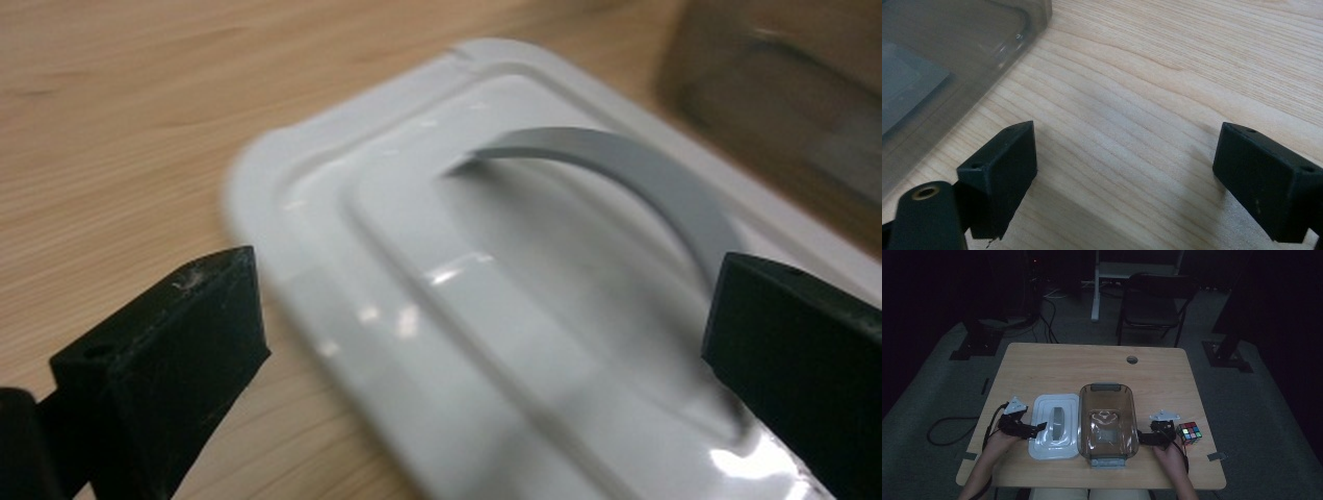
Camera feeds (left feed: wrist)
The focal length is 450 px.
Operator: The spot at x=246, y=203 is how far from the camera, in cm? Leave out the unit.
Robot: 16.8
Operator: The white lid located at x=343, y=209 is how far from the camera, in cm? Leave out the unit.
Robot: 17.1
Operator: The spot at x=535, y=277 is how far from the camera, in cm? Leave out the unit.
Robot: 16.1
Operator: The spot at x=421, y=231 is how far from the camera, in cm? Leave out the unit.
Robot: 16.8
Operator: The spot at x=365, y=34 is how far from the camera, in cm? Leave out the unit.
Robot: 23.6
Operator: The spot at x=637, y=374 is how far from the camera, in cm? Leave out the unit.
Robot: 14.4
